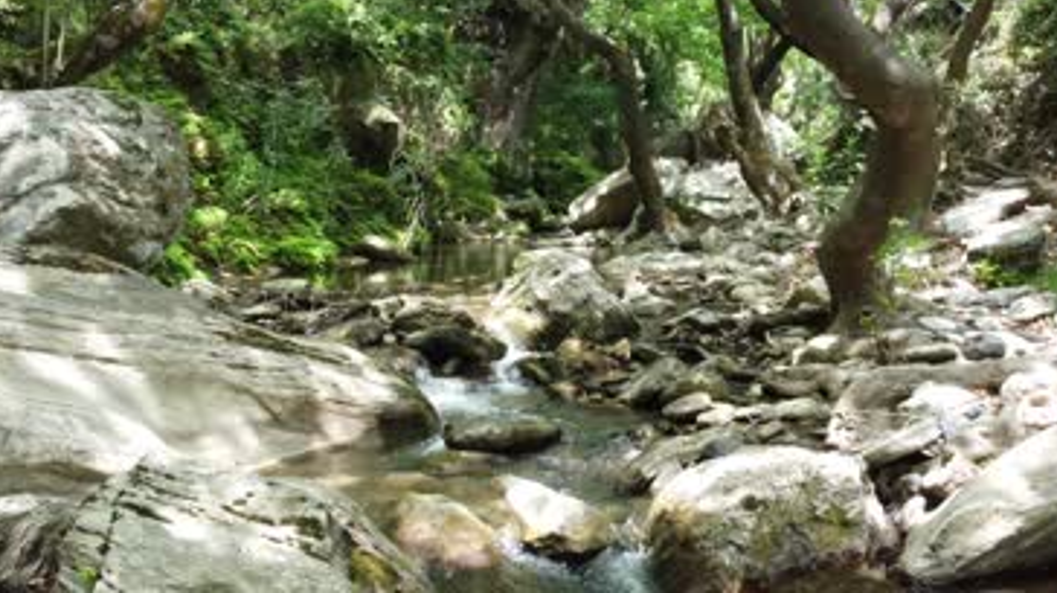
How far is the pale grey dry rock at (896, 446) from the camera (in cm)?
421.1
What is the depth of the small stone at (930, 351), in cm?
575.0
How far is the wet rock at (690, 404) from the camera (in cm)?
571.1
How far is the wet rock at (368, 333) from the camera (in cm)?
760.2
